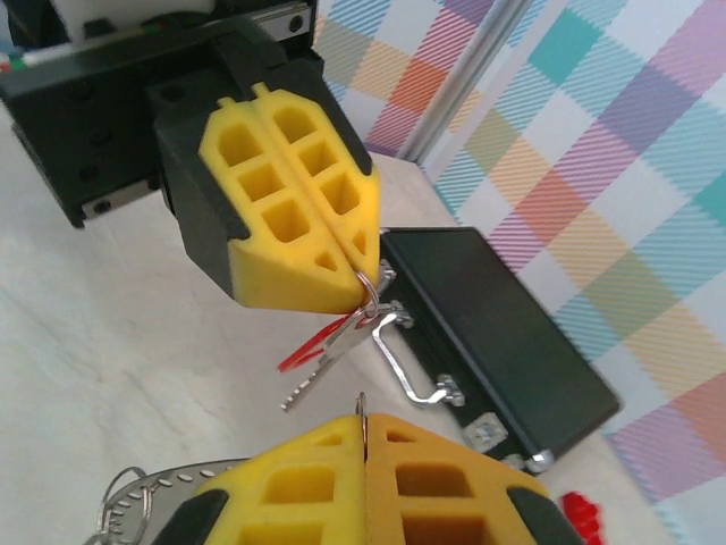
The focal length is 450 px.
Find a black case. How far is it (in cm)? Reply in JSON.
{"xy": [535, 397], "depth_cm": 43.7}
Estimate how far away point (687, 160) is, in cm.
54.2
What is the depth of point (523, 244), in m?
0.718
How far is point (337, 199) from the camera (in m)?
0.130
